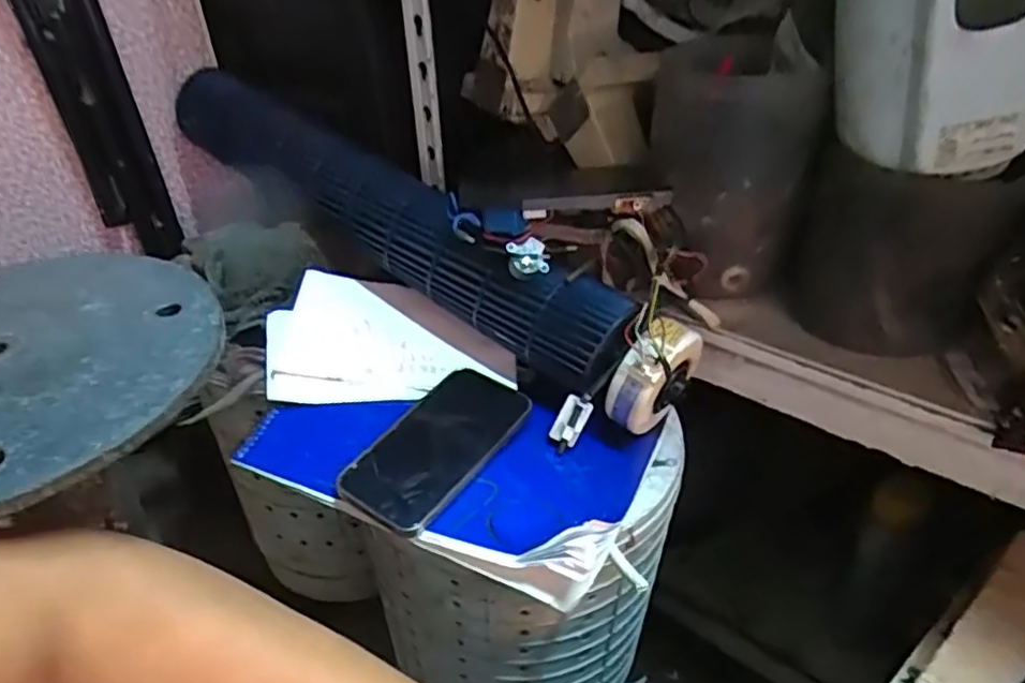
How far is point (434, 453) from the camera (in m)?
0.53
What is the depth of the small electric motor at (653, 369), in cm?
53.0
